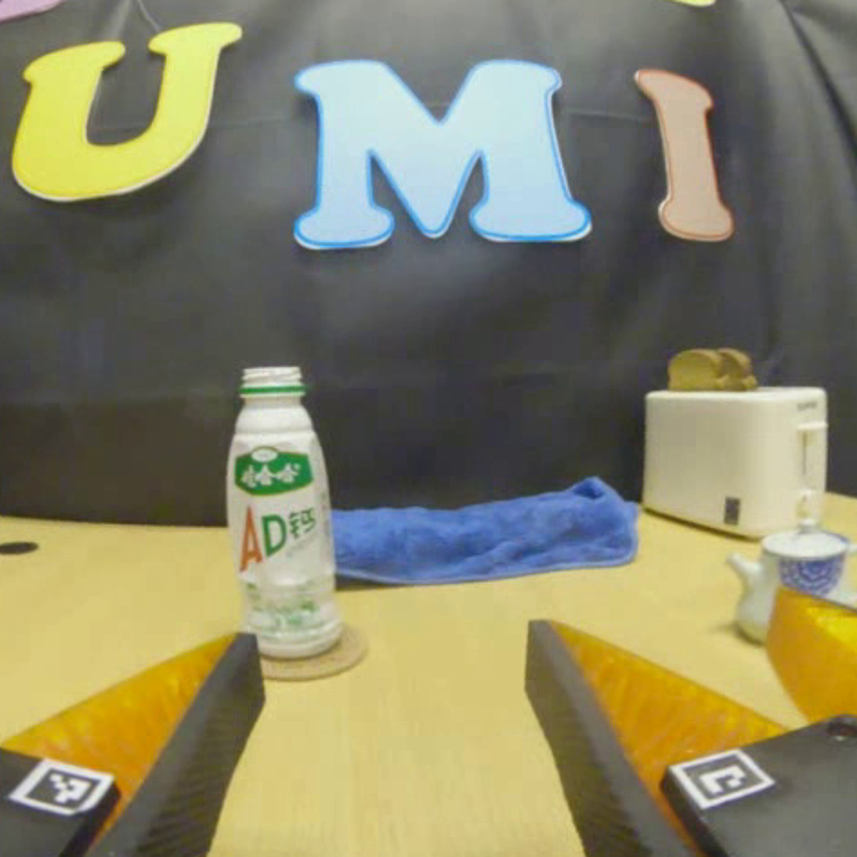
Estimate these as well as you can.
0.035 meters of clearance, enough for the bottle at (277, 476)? no
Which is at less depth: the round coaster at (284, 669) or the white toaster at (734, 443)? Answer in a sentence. Checking the round coaster at (284, 669) against the white toaster at (734, 443), the one with less depth is the round coaster.
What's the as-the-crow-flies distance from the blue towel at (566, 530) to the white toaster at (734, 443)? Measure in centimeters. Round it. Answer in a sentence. A string stretched from the blue towel at (566, 530) to the white toaster at (734, 443) would measure 21 centimeters.
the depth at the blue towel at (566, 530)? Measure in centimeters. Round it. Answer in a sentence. From the viewpoint of this photo, the blue towel at (566, 530) is 54 centimeters away.
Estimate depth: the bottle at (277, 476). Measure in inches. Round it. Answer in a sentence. Measured from the camera, the bottle at (277, 476) is 13 inches away.
